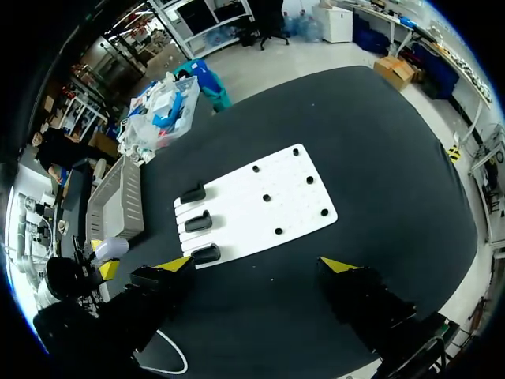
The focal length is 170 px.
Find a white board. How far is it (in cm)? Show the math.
Location: (246, 220)
Edge pixels: (233, 171), (266, 249)
Size in pixels = √((266 - 233)² + (249 - 171)²) = 85 px
Real size ≈ 15.9 cm
Distance = focal length · real size / size in pixels = 170 · 15.9 / 85 = 31.8 cm
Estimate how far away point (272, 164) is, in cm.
30.5
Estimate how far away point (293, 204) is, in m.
0.276
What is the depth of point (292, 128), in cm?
32.4
